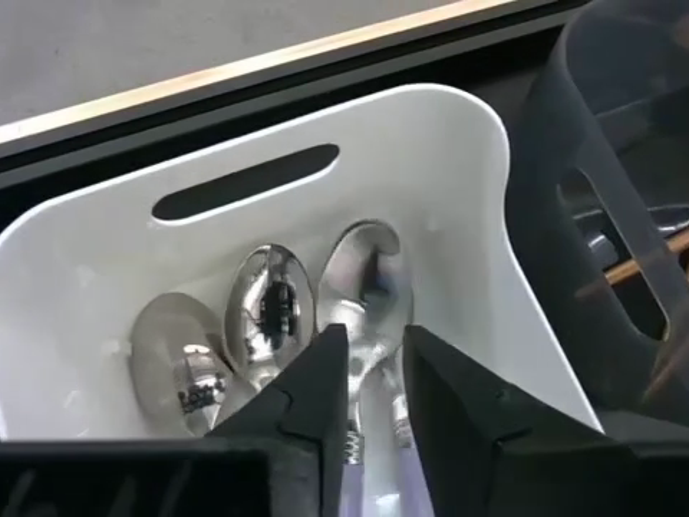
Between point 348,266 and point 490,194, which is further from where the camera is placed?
point 348,266

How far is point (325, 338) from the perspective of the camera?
0.311 feet

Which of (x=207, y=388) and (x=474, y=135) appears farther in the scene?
(x=207, y=388)

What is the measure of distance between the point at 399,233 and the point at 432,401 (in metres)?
0.09

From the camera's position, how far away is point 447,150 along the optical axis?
13.1cm

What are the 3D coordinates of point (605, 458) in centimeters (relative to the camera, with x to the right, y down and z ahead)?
(2.1, 1.6, 3.8)

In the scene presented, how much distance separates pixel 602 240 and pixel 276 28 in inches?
45.99

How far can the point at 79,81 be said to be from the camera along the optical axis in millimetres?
1085

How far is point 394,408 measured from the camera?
159 millimetres

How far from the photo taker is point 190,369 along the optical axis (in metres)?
0.15

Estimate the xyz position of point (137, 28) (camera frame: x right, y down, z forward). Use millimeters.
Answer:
(-517, -574, 1141)

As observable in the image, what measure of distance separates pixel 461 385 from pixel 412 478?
0.10m

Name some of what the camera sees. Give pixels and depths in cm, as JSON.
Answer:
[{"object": "white bin", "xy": [474, 216], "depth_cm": 13.8}]

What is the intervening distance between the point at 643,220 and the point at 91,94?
4.042ft

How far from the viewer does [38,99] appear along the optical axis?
1063mm

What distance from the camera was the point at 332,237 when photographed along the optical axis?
0.523 ft

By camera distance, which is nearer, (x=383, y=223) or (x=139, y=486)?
(x=139, y=486)

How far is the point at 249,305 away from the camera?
0.15m
